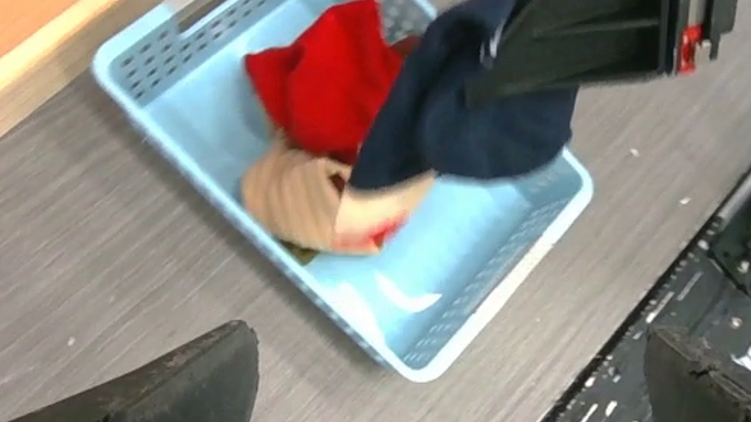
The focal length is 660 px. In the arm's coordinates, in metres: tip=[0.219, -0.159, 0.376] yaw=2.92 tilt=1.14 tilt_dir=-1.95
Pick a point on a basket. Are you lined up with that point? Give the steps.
Basket: pixel (413, 299)
Going straight down, the gripper lands at: (299, 392)
Gap right in the image ≈ 0.084 m
Gap up in the image ≈ 0.073 m
Image right, in the arm's axes = (cos(yaw), sin(yaw)) = (cos(2.92), sin(2.92)) = (-0.976, 0.220)
Image up, in the arm's axes = (-sin(yaw), cos(yaw)) = (-0.220, -0.976)
Move = gap right × image right + gap up × image up = 0.084 × (-0.976, 0.220) + 0.073 × (-0.220, -0.976) = (-0.098, -0.053) m
Target = tip + move = (0.219, -0.159) + (-0.098, -0.053) = (0.121, -0.212) m
Length of the move = √((-0.098)² + (-0.053)²) = 0.111 m
Lined up (within 0.02 m)? 0.111 ≥ 0.02, so no
